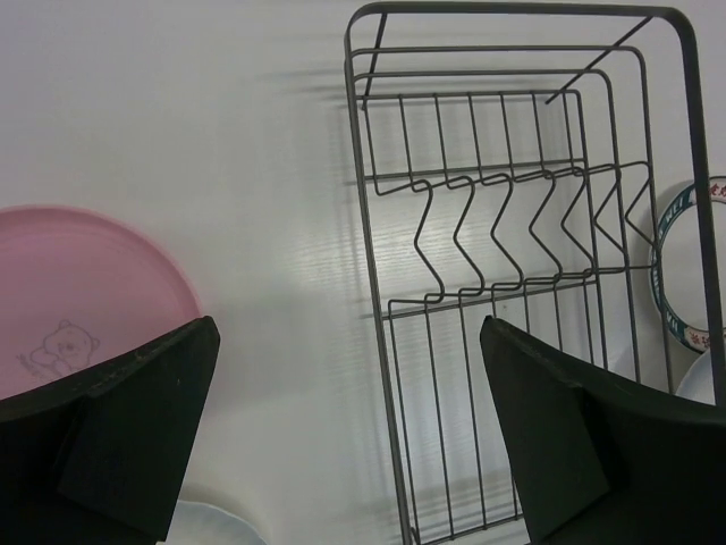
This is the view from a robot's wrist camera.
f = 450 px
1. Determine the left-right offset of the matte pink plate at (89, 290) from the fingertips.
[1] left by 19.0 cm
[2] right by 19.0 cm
1
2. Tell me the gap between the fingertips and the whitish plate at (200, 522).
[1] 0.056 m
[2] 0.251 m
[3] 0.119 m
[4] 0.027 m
2
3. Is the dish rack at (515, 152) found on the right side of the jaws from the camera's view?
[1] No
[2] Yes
2
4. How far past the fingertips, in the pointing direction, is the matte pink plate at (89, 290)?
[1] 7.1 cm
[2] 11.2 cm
2
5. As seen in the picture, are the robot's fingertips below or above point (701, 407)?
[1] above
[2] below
1
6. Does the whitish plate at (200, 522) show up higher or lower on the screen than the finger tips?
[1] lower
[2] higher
1
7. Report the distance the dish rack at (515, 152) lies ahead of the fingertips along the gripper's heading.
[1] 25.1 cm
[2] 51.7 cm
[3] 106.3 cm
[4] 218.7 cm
1
